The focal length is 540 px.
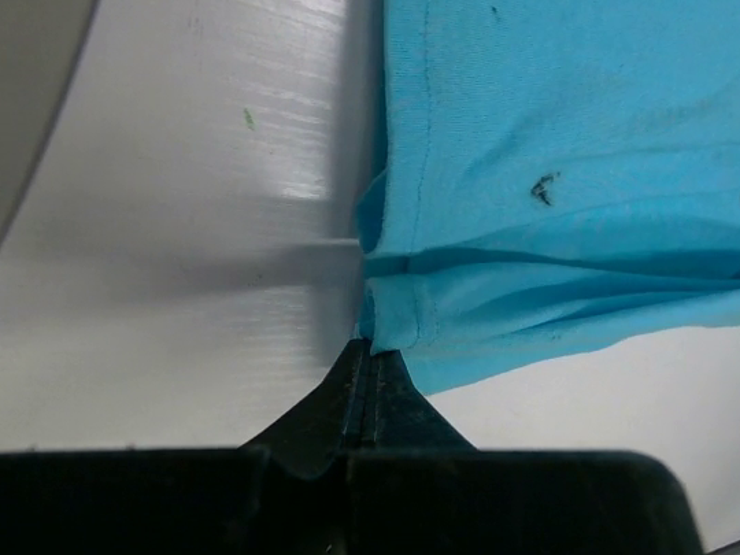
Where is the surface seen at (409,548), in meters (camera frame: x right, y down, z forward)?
(0.002, 0.015, 0.030)

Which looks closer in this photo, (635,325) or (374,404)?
(374,404)

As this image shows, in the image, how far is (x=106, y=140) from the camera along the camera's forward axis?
127 mm

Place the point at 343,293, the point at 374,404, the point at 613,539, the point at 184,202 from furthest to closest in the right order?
1. the point at 343,293
2. the point at 184,202
3. the point at 374,404
4. the point at 613,539

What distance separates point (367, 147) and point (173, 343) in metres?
0.08

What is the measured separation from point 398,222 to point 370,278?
0.02 metres

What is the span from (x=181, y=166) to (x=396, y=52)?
0.199ft

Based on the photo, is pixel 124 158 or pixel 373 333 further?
pixel 373 333

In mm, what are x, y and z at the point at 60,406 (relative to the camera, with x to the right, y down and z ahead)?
(-88, 37, 154)

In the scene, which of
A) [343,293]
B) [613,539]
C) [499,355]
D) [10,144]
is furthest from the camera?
[499,355]

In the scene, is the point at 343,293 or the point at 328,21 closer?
the point at 328,21

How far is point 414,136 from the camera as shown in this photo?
0.14 meters

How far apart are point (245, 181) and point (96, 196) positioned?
36 millimetres

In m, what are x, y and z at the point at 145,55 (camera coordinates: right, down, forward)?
(-0.050, -0.049, 0.122)

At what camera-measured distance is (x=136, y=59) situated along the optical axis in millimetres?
121

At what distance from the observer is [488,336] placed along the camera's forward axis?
0.19 m

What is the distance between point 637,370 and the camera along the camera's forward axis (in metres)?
0.28

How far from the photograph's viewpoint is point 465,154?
157 millimetres

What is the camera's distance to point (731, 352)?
31.2cm

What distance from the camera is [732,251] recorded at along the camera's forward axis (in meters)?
0.24

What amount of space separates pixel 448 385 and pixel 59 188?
0.474 feet

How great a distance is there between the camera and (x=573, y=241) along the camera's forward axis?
0.20 m
